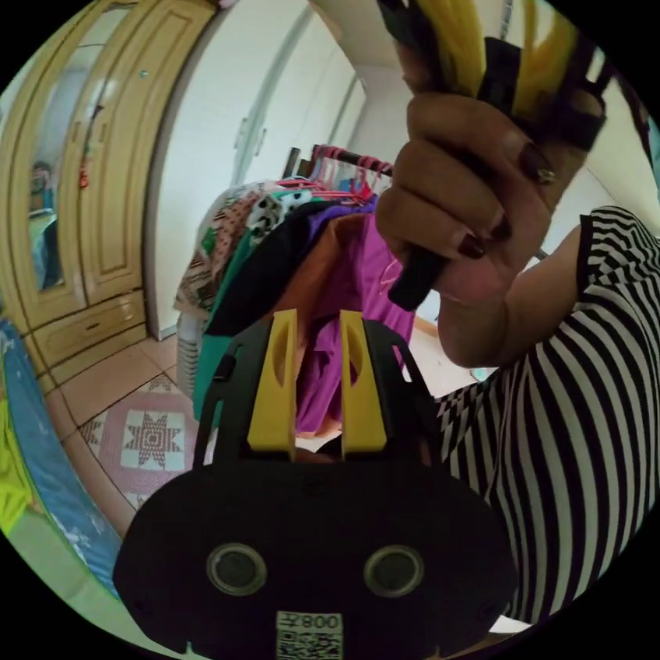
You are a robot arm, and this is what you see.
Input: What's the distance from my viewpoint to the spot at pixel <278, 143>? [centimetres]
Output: 119.0 centimetres
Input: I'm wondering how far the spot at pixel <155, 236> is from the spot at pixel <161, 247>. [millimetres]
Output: 77 millimetres
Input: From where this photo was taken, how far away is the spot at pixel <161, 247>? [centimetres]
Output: 91.8 centimetres
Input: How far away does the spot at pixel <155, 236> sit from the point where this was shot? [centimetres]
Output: 85.3 centimetres
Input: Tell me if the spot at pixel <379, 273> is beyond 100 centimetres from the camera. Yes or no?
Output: no
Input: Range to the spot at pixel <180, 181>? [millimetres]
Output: 802 millimetres
